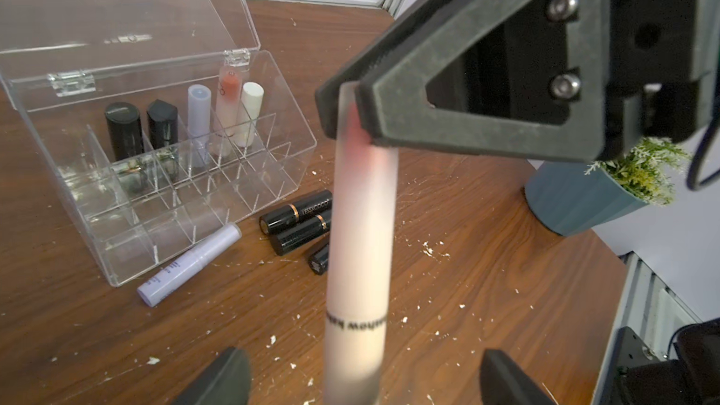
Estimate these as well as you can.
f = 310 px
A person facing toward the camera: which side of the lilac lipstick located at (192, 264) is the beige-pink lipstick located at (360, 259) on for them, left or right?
left
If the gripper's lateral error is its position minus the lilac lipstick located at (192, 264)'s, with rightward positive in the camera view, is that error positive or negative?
positive
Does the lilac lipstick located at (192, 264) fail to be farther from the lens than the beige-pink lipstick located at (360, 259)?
no
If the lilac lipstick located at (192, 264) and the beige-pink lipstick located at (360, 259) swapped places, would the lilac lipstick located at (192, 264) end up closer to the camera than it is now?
yes
